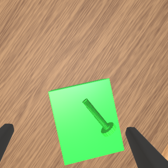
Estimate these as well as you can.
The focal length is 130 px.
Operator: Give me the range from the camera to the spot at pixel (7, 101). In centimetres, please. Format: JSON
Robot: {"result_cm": 27.3}
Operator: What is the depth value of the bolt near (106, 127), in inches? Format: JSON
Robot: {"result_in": 9.1}
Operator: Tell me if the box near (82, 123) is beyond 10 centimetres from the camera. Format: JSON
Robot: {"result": true}
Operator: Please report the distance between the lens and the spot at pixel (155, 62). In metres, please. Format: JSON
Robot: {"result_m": 0.316}
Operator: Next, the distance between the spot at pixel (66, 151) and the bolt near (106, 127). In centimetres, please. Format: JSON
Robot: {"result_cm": 9.3}
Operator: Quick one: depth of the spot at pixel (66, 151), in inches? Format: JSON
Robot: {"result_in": 9.5}
